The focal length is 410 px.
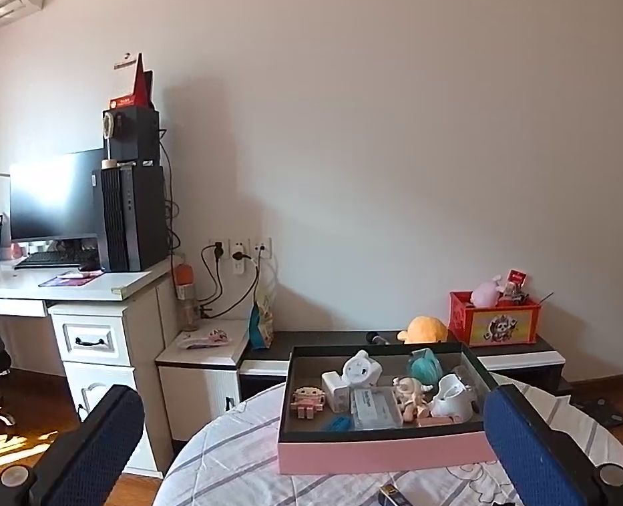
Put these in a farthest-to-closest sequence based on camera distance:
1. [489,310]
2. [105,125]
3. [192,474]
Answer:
[489,310], [105,125], [192,474]

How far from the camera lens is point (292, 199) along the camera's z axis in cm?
159.6

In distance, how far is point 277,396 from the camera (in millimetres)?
579

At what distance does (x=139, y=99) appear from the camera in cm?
132.0

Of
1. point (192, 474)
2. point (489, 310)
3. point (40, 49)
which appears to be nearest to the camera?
point (192, 474)

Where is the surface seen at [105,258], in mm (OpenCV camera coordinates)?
(-716, 15, 1309)

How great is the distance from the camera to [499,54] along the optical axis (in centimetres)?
146.9

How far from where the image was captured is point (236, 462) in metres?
0.42

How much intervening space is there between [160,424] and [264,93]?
131.4 centimetres

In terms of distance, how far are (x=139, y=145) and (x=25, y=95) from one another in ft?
3.09

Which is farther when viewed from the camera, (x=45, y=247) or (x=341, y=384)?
(x=45, y=247)

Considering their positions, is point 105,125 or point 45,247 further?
point 45,247

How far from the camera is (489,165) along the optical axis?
5.056 feet

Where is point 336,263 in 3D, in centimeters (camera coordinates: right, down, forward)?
(10.0, 4.0, 162.5)

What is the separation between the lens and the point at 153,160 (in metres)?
1.45

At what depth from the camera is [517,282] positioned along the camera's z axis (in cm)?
156.9

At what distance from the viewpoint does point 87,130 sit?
5.211 feet

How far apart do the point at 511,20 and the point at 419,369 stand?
164.1 centimetres

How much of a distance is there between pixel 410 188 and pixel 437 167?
5.57 inches

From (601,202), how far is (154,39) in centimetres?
211.6

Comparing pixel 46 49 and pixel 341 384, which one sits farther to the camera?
pixel 46 49

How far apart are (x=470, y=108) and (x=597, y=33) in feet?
2.87

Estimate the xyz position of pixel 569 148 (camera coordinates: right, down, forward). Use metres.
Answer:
(1.129, -0.468, 1.506)
